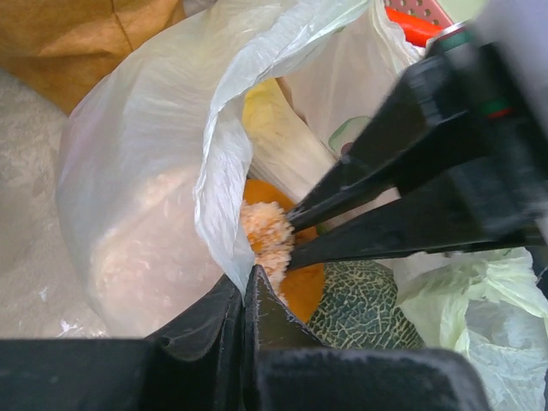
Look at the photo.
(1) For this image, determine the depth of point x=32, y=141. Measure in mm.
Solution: 368
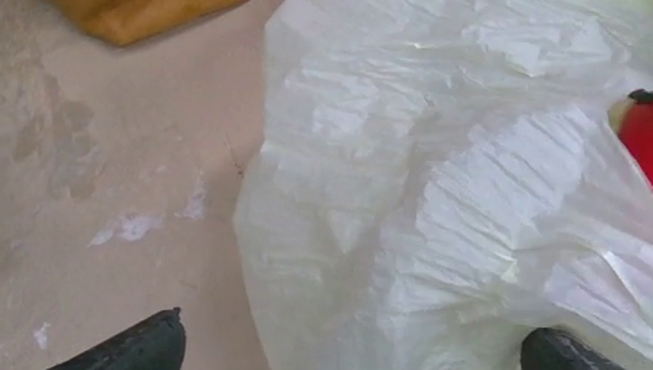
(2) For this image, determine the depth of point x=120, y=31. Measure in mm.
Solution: 376
